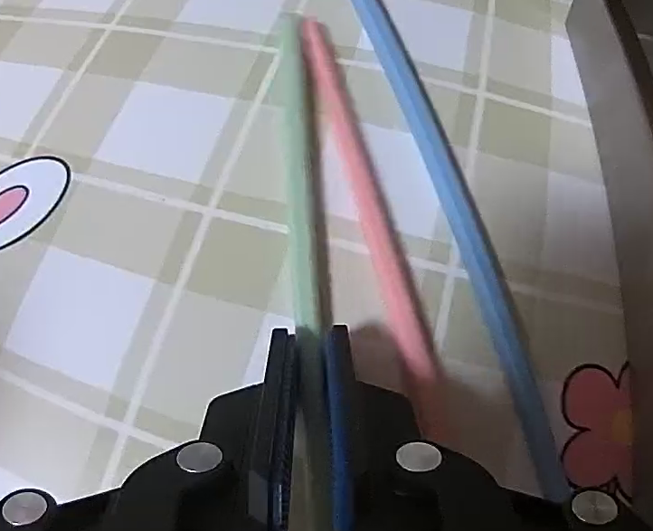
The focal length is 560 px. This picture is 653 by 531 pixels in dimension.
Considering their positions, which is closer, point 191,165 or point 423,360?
point 423,360

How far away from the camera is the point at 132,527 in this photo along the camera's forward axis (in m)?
0.064

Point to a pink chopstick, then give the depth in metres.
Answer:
[364,196], 0.148 metres

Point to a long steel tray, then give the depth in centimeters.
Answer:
[617, 124], 13.7 centimeters

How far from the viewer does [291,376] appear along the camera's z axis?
10.4 cm

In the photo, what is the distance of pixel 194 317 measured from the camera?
0.445ft

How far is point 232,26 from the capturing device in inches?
6.92

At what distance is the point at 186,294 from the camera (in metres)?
0.138

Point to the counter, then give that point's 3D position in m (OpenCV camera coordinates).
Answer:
(137, 88), at (-0.060, -0.056, 0.166)

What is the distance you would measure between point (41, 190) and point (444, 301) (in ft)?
0.391

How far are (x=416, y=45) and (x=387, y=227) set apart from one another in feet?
0.226

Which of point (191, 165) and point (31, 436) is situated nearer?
point (31, 436)

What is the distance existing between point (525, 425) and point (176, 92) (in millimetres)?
138

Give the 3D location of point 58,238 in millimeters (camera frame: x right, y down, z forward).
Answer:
(-75, -7, 144)

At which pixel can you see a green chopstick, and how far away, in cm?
(300,160), 15.3 cm

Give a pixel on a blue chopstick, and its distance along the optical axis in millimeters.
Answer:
(458, 206), 144 millimeters

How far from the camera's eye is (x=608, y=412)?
0.411 ft

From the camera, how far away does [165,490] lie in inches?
2.81

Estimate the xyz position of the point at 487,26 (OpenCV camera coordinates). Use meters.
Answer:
(0.057, -0.082, 0.177)

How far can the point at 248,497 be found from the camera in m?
0.075
